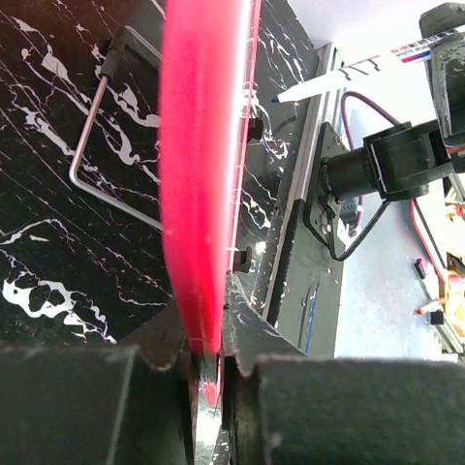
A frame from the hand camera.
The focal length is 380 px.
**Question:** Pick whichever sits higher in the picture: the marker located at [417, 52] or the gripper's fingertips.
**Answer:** The marker located at [417, 52]

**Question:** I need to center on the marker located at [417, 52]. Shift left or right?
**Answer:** Right

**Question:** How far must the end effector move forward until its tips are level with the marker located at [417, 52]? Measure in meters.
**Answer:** 0.110m

